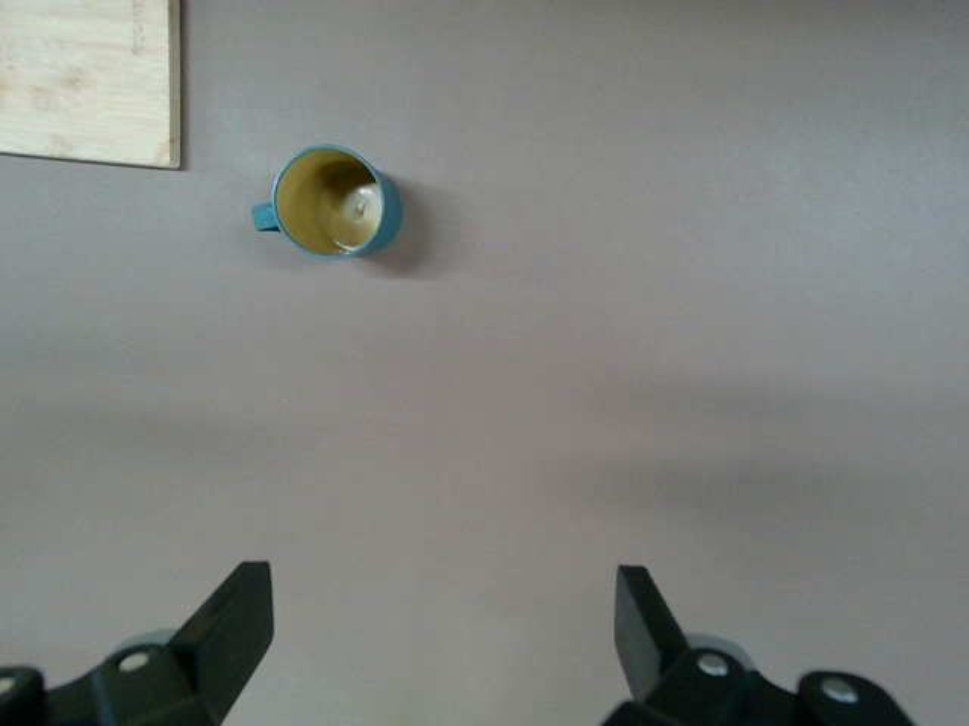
**how much do i slide the jaws over and up or down so they're lined up on the cup
In millimetres, please.**
120 millimetres to the left and 159 millimetres up should do it.

**please estimate depth for the cup
In millimetres, please.**
513 millimetres from the camera.

